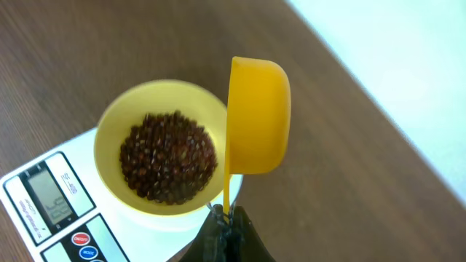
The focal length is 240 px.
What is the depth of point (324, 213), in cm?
30.6
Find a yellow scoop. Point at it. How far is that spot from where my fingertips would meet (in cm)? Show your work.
Where the fingertips would meet: at (230, 217), depth ≈ 9.5 cm
Yellow scoop: at (259, 100), depth ≈ 10.6 cm
Ahead = object depth - fingertip depth = 10.6 - 9.5 = 1.1 cm
Right of the fingertips ≈ 1.3 cm
Down from the fingertips ≈ -4.8 cm
Straight-line distance = √(ahead² + right² + down²) = √(1.1² + 1.3² + (-4.8)²) = 5.1 cm
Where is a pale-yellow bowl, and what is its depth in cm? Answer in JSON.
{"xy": [162, 95], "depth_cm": 22.9}
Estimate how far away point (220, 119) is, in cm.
22.9
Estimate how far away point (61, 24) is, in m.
0.306
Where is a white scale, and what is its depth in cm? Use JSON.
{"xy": [75, 225], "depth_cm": 21.5}
